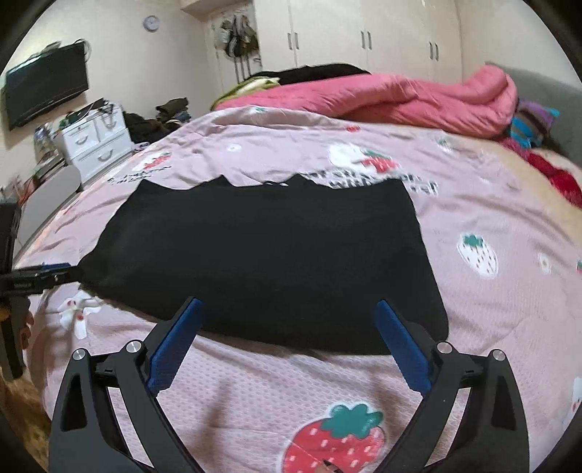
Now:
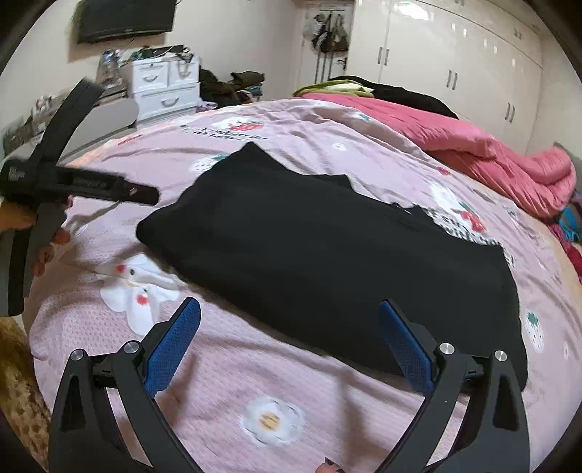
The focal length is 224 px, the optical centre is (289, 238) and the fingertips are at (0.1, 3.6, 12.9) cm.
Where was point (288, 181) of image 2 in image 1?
[175, 199]
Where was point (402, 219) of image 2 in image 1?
[275, 192]
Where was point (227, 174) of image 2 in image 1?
[127, 214]
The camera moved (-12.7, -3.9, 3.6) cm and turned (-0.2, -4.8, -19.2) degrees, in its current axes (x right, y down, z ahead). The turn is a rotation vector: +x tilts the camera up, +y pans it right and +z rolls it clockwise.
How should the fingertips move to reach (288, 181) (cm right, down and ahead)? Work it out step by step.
In image 1: (175, 199)
Lens distortion: too large to triangulate
Depth ≈ 28.3 cm
Right of the camera ≈ -0.2 cm
Down from the camera ≈ -7.4 cm
Offset = (right, down, depth) - fingertips = (-0.2, -7.4, 28.3) - (0.1, 3.6, 12.9) = (-0.3, -11.0, 15.4) cm
If I closed now, would that point be between the fingertips? no
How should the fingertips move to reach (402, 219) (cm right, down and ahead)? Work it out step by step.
In image 1: (275, 192)
Lens distortion: too large to triangulate
Depth ≈ 26.9 cm
Right of the camera ≈ 15.0 cm
Down from the camera ≈ -2.6 cm
Offset = (right, down, depth) - fingertips = (15.0, -2.6, 26.9) - (0.1, 3.6, 12.9) = (14.9, -6.2, 14.0) cm
If I closed now, would that point be between the fingertips? no
